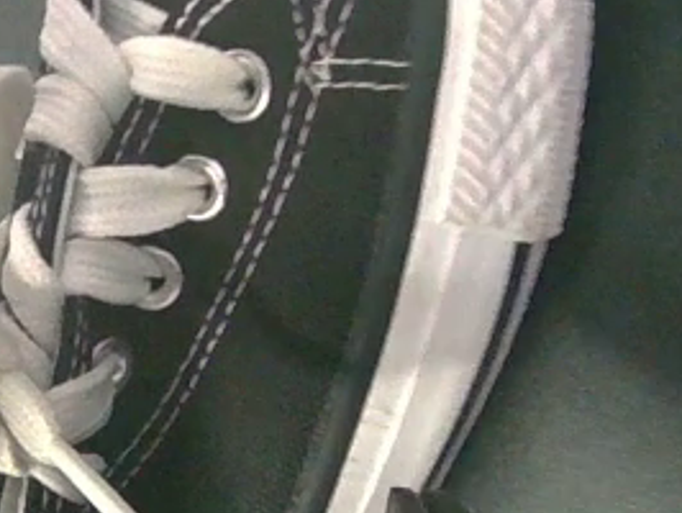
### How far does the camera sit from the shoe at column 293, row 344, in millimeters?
Looking through the camera, the shoe at column 293, row 344 is about 130mm away.

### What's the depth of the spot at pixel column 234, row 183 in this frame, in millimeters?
The depth of the spot at pixel column 234, row 183 is 135mm.

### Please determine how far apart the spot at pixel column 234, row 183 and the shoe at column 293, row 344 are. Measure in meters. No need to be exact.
Going straight from the spot at pixel column 234, row 183 to the shoe at column 293, row 344 covers 0.02m.

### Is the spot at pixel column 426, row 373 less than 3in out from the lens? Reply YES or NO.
NO

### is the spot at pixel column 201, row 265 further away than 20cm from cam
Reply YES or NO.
NO

